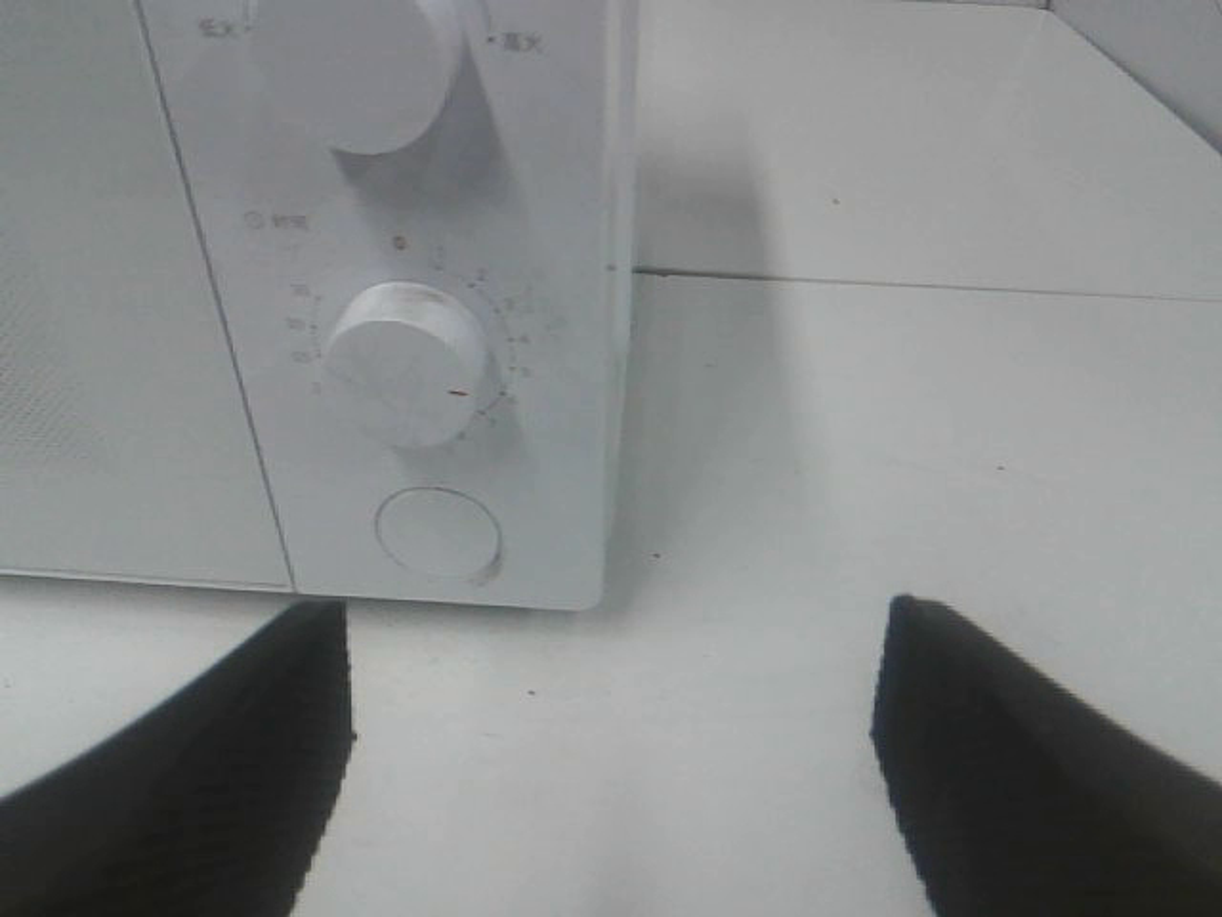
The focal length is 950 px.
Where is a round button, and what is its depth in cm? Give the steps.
Position in the image: (440, 535)
Opposite edges: (376, 526), (501, 540)
Apparent span = √((501 - 376)² + (540 - 526)²) = 126 px
Actual span ≈ 3.6 cm
Distance from the camera = focal length · actual span / apparent span = 950 · 3.6 / 126 = 27.1 cm
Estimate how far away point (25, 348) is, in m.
0.245
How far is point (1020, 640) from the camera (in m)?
0.309
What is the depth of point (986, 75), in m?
0.794
